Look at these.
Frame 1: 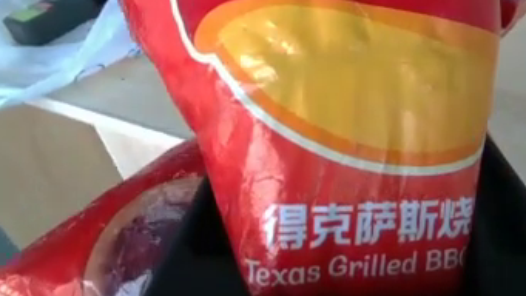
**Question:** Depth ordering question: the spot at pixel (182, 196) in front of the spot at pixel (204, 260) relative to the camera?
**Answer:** no

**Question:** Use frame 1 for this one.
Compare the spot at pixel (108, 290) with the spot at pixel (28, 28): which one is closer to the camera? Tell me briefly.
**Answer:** Looks like the spot at pixel (108, 290).

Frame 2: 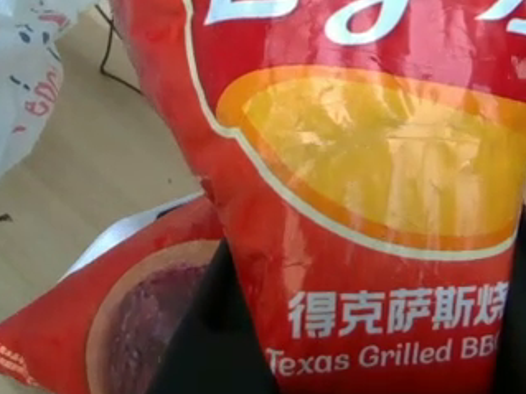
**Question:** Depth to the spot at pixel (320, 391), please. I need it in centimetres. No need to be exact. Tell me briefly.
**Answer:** About 7 centimeters.

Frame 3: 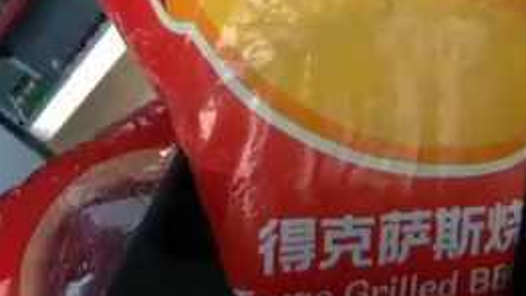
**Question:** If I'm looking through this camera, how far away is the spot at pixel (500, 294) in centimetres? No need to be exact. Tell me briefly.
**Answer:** Estimated at 8 centimeters.

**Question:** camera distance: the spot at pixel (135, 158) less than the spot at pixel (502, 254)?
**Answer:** no

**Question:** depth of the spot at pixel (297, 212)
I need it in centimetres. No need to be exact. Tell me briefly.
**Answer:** Depth: 7 centimeters.

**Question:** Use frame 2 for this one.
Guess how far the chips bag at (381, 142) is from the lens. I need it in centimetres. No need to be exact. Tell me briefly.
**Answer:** I'd estimate 7 centimeters.

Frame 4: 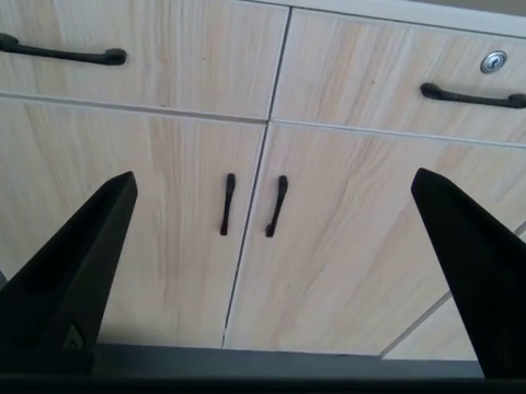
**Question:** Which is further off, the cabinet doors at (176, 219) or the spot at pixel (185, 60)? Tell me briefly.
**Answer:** the cabinet doors at (176, 219)

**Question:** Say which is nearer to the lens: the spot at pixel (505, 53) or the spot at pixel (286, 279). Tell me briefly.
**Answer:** The spot at pixel (505, 53) sits closer.

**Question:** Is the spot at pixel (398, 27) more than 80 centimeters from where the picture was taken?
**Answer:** no

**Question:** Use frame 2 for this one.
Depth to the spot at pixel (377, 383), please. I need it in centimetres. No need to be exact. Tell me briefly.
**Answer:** The camera is 7 centimeters from the spot at pixel (377, 383).

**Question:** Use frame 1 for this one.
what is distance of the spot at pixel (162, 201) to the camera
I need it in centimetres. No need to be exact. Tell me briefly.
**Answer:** Somewhere near 11 centimeters.

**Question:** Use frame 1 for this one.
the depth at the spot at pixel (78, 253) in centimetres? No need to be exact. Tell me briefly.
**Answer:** Approximately 10 centimeters.

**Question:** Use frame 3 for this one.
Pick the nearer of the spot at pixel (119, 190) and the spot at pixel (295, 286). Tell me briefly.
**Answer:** Looks like the spot at pixel (295, 286).

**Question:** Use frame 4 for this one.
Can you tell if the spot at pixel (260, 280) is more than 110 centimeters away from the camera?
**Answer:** no

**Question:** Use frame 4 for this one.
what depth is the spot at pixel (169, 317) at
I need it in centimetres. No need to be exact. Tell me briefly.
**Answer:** Around 79 centimeters.

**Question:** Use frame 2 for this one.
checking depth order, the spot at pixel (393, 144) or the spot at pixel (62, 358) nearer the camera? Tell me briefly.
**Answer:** Pretty sure it's the spot at pixel (393, 144).

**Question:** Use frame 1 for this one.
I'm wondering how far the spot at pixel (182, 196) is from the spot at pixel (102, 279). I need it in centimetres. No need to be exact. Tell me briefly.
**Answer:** That's roughly 2 centimeters.

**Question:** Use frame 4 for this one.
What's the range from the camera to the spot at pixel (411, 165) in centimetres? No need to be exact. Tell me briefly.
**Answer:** Approximately 49 centimeters.

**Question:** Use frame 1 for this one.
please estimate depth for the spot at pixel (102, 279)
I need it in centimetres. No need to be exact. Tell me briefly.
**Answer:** 10 centimeters from the camera.

